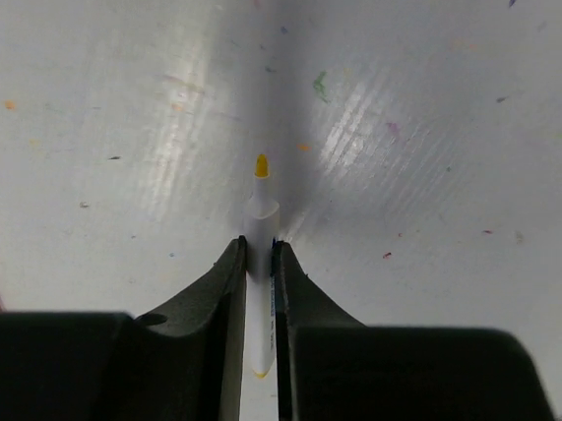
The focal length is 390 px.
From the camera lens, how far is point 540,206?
154 millimetres

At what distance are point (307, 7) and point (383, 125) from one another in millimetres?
47

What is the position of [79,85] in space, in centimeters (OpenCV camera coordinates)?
(-6.9, -4.3, 13.0)

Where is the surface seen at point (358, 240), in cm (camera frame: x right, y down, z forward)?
(3.3, 1.3, 16.2)

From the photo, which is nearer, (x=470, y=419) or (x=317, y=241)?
(x=470, y=419)

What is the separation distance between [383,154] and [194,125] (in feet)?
0.229

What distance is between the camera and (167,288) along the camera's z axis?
17.5 centimetres

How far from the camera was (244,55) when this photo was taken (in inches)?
4.92

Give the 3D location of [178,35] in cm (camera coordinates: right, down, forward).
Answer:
(-3.3, -5.6, 12.2)

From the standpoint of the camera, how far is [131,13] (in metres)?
0.119

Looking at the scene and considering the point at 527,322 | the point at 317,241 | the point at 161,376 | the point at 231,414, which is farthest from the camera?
the point at 527,322

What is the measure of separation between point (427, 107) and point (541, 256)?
0.090m

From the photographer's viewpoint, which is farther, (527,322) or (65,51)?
(527,322)

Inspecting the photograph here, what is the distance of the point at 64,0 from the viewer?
0.383 ft

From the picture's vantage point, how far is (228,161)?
144mm

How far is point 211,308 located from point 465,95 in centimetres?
11.1

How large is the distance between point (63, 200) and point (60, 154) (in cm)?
2.0

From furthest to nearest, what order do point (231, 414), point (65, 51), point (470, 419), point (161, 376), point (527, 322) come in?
point (527, 322), point (65, 51), point (231, 414), point (161, 376), point (470, 419)

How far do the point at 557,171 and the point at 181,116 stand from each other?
0.143m

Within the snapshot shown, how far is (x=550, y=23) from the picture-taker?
0.120 m

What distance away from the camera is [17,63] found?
0.413 feet

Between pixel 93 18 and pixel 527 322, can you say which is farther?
pixel 527 322

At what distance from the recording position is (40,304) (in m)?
0.180
